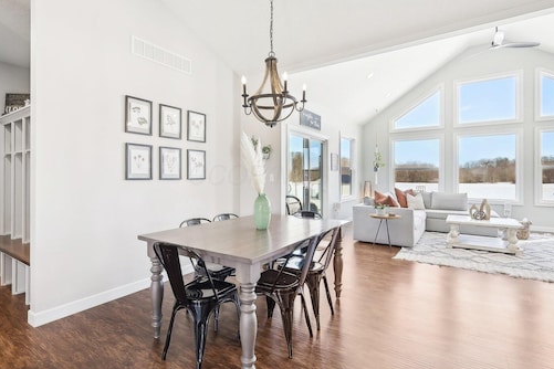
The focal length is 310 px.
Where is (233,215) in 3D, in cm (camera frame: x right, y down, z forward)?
(-55, 39, 387)

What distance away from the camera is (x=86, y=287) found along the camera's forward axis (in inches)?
116

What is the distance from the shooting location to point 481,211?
569 cm

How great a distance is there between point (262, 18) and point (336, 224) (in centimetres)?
269

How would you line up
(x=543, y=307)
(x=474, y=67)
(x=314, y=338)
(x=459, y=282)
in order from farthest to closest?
(x=474, y=67)
(x=459, y=282)
(x=543, y=307)
(x=314, y=338)

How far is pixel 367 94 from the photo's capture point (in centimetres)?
737

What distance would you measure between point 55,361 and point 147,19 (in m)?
3.41

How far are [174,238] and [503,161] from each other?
832cm

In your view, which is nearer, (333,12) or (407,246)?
(333,12)

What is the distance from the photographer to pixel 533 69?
7.35m

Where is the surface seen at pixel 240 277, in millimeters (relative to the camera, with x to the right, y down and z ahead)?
(-228, 564, 1901)

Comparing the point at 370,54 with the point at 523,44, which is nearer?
the point at 370,54

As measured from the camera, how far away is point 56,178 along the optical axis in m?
2.68

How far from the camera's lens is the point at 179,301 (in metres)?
2.11

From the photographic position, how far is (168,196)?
150 inches

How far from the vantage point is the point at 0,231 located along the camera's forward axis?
4.00 metres

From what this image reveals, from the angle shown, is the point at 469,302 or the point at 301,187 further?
the point at 301,187

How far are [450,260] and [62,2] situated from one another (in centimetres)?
564

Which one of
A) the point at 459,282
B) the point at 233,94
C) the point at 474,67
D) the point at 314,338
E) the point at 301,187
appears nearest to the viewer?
the point at 314,338

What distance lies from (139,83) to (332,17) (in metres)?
2.34

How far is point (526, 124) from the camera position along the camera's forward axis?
751cm

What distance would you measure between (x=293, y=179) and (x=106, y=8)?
3.95 metres

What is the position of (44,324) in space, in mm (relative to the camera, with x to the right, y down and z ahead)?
(-1993, 1195, 2591)
